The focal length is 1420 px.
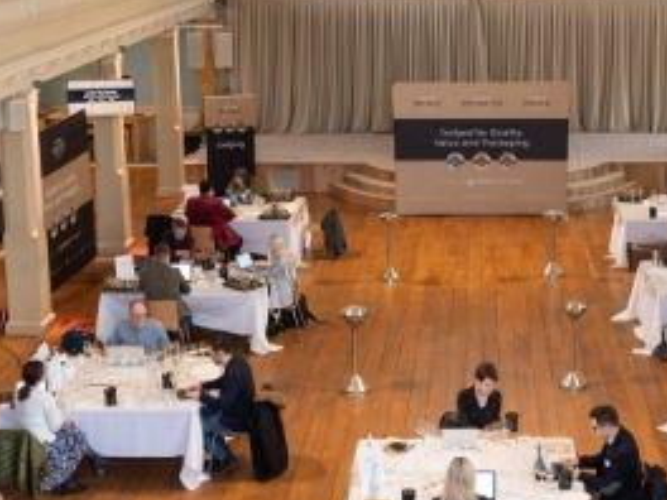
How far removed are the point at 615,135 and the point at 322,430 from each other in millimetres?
14257

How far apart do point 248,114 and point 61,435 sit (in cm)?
1109

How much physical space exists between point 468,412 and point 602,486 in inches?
54.0

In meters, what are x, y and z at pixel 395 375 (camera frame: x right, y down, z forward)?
(0.67, 1.34, 15.22)

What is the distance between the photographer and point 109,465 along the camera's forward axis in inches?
516

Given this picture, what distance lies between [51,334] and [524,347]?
550 centimetres

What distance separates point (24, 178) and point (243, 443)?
15.1 feet

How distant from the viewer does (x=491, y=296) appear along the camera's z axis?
18.1 meters

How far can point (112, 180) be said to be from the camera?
20.4 metres

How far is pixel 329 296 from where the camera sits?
18.4 meters

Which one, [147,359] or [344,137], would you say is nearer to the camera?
[147,359]

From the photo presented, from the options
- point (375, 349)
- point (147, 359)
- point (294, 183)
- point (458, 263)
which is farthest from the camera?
point (294, 183)

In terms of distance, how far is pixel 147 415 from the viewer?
40.6 feet

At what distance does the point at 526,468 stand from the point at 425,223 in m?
12.1

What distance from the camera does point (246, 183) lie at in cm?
2127

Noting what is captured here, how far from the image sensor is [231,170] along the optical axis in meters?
22.7

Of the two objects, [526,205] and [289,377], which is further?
[526,205]

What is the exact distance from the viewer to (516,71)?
86.7 ft

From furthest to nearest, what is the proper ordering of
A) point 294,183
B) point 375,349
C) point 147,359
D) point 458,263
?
point 294,183, point 458,263, point 375,349, point 147,359

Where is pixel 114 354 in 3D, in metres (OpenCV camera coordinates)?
(-1.96, 0.94, 13.15)

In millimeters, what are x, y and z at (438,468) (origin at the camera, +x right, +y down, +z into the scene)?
(768, 1591, 10357)

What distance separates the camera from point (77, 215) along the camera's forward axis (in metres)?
18.8
